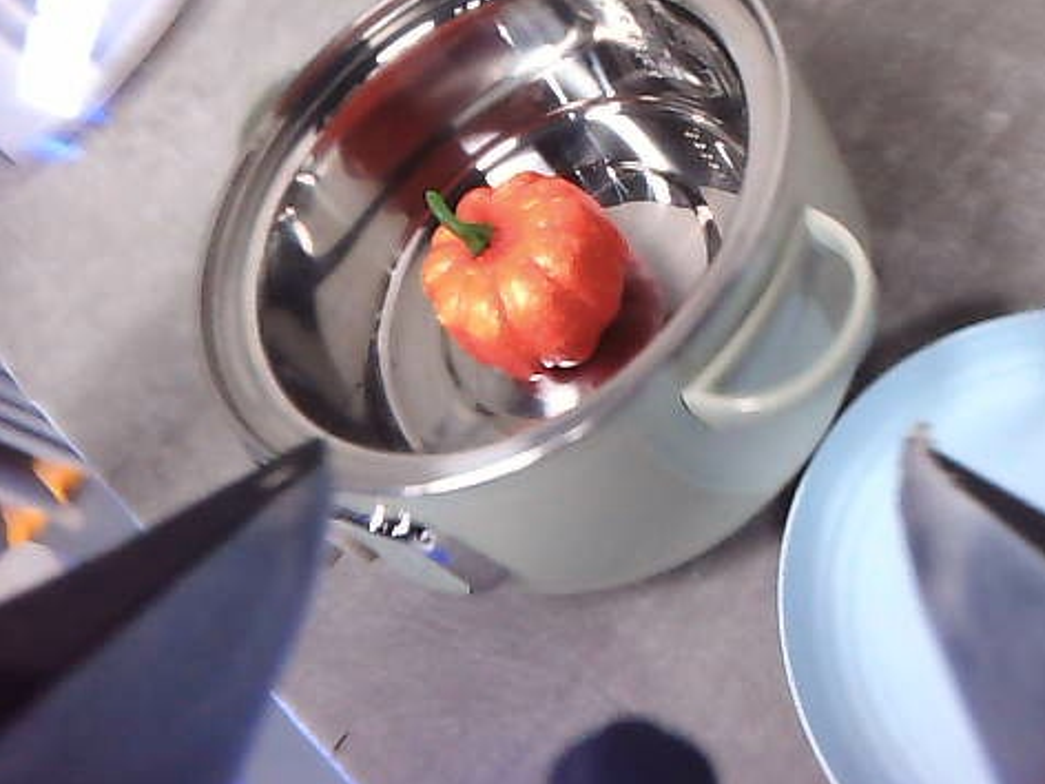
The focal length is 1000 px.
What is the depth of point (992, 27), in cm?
46.1
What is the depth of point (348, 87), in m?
0.411
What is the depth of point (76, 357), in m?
0.617
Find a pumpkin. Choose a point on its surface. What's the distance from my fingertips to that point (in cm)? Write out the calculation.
Where the fingertips would meet: pixel (617, 464), depth ≈ 13.4 cm
Pumpkin: pixel (525, 271), depth ≈ 36.5 cm
Ahead = object depth - fingertip depth = 36.5 - 13.4 = 23.1 cm
Right of the fingertips ≈ -3.4 cm
Down from the fingertips ≈ -2.6 cm
Straight-line distance = √(ahead² + right² + down²) = √(23.1² + (-3.4)² + (-2.6)²) = 23.5 cm
